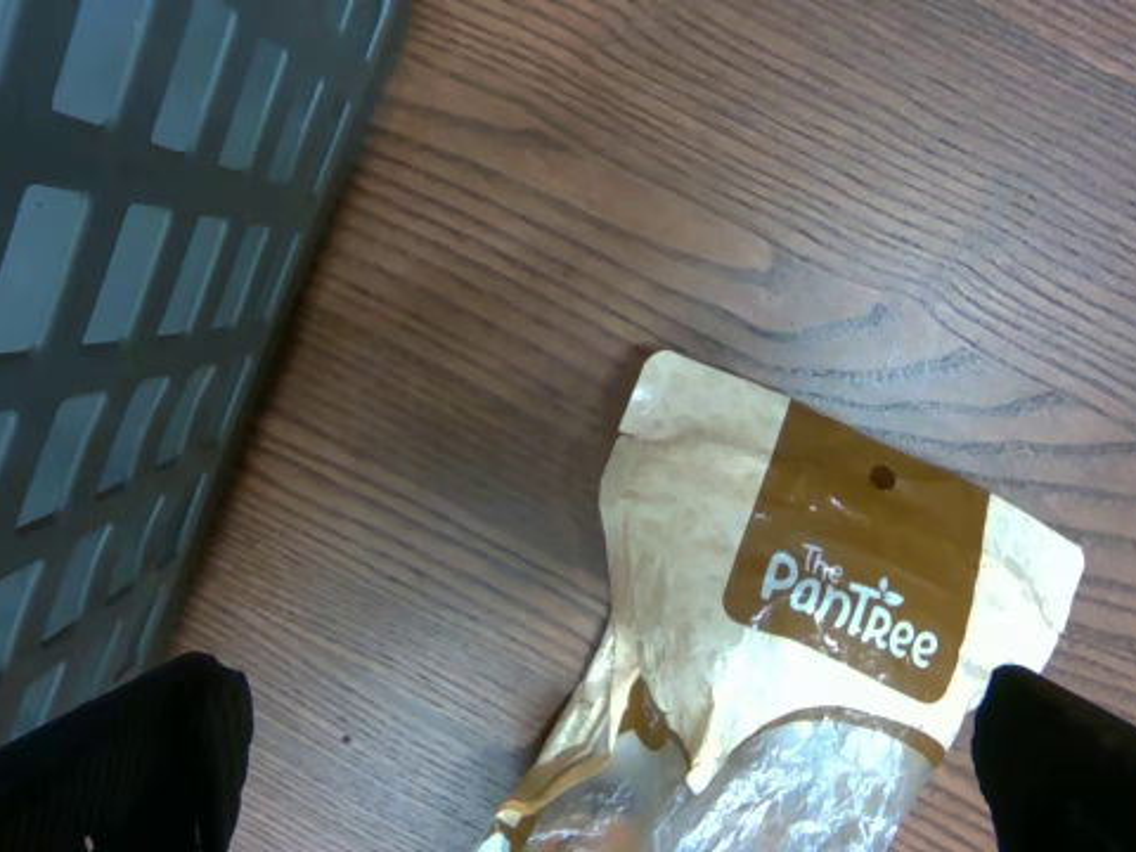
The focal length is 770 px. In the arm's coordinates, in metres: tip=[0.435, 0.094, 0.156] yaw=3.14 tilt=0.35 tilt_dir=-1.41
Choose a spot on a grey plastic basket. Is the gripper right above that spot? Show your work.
Grey plastic basket: pixel (105, 143)
Spot straight below the gripper: (624, 495)
Gap right in the picture ≈ -0.074 m
Gap up in the picture ≈ 0.072 m
Picture right, in the arm's axes = (cos(yaw), sin(yaw)) = (cos(3.14), sin(3.14)) = (-1.000, 0.002)
Picture up, in the arm's axes = (-sin(yaw), cos(yaw)) = (-0.002, -1.000)
Move = gap right · picture right + gap up · picture up = -0.074 · (-1.000, 0.002) + 0.072 · (-0.002, -1.000) = (0.074, -0.072) m
Goal = tip + move = (0.435, 0.094) + (0.074, -0.072) = (0.509, 0.022) m
Distance to move = √(0.074² + (-0.072)²) = 0.103 m
Lined up (within 0.02 m)? 0.103 ≥ 0.02, so no
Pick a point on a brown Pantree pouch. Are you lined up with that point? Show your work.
Brown Pantree pouch: pixel (834, 581)
Spot straight below the gripper: (624, 495)
Gap right in the picture ≈ 0.058 m
Gap up in the picture ≈ -0.021 m
Picture right, in the arm's axes = (cos(yaw), sin(yaw)) = (cos(3.14), sin(3.14)) = (-1.000, 0.002)
Picture up, in the arm's axes = (-sin(yaw), cos(yaw)) = (-0.002, -1.000)
Move = gap right · picture right + gap up · picture up = 0.058 · (-1.000, 0.002) + (-0.021) · (-0.002, -1.000) = (-0.058, 0.021) m
Goal = tip + move = (0.435, 0.094) + (-0.058, 0.021) = (0.377, 0.115) m
Distance to move = √((-0.058)² + 0.021²) = 0.062 m
Lined up (within 0.02 m)? 0.062 ≥ 0.02, so no
